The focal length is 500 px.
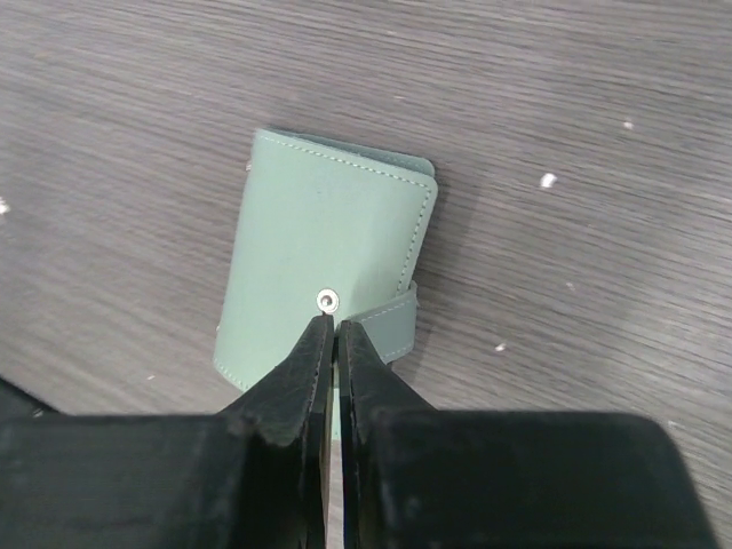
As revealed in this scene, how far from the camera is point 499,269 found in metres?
0.182

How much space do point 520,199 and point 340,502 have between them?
0.491ft

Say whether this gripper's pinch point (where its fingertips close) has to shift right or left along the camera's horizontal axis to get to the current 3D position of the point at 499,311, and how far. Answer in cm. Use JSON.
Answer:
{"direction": "right", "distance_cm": 5.8}

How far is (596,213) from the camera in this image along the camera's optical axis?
0.555 feet

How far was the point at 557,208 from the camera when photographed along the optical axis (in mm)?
173

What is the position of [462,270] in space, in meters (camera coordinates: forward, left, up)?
(0.186, -0.036, 0.002)

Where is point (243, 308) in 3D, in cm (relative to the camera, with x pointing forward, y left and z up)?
(20.0, 5.0, -1.4)

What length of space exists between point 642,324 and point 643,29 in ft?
0.311

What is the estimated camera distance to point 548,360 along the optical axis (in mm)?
181

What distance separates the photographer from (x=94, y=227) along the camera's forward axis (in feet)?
0.789

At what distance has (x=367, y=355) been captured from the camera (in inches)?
4.42

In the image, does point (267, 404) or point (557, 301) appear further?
point (557, 301)

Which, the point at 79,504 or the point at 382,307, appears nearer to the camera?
the point at 79,504

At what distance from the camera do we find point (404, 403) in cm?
8.5

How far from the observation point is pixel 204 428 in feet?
0.109

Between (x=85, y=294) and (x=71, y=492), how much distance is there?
0.253 meters

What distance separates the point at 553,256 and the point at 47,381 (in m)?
0.270

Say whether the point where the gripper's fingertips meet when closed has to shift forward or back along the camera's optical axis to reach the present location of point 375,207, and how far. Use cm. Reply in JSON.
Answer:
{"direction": "forward", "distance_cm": 2.3}

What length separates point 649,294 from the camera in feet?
0.551

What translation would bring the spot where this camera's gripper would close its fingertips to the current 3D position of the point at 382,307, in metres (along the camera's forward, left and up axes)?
(0.014, -0.015, 0.007)

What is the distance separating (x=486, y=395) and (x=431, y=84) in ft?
0.386

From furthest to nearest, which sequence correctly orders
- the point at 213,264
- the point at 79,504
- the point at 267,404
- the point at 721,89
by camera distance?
the point at 213,264
the point at 721,89
the point at 267,404
the point at 79,504

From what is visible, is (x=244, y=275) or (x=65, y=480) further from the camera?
(x=244, y=275)

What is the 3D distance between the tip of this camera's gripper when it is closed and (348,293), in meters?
0.031

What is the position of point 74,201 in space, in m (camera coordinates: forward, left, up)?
(0.242, 0.147, 0.037)

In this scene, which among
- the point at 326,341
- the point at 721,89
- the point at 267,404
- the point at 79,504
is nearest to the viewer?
the point at 79,504

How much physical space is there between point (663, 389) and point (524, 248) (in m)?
0.066
